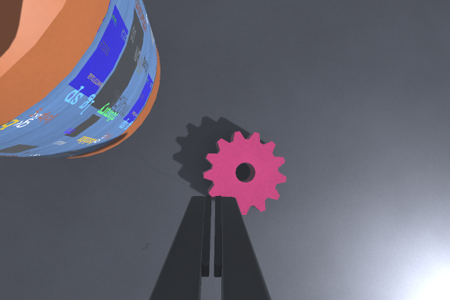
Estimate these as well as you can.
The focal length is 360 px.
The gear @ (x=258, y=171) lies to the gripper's right.
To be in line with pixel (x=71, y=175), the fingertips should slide 5.6 centimeters left.
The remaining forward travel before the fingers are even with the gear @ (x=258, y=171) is 3.1 centimeters.
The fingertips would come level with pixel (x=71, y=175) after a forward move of 3.5 centimeters.
